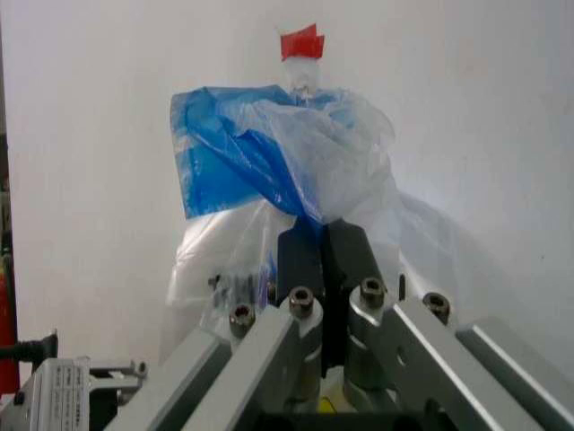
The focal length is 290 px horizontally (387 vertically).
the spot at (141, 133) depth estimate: 0.509 m
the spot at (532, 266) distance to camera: 0.273 m
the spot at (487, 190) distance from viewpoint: 0.288 m
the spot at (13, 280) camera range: 0.737 m
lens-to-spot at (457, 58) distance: 0.297 m
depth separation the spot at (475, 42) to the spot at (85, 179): 0.294 m
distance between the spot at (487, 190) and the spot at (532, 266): 0.065 m
